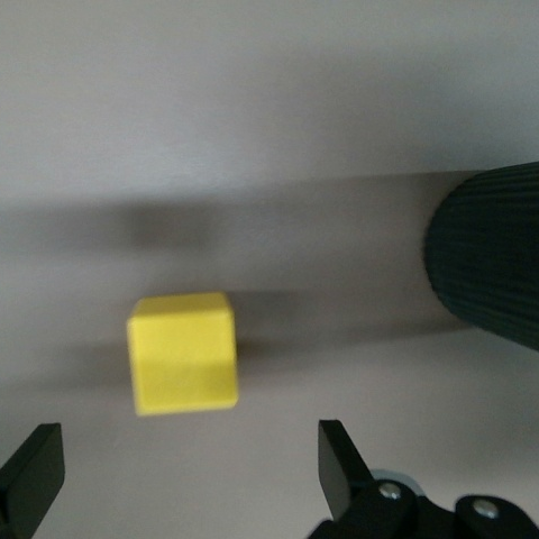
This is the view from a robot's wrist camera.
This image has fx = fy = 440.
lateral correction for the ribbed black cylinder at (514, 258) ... right
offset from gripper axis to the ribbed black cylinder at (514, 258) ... right 0.143 metres; up 0.062 metres
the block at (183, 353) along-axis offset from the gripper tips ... 0.051 metres
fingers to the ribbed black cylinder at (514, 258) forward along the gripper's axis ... 0.035 metres
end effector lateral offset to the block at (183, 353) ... left 0.006 metres
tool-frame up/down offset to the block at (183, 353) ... up 0.014 metres
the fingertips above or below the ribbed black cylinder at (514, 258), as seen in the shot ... below
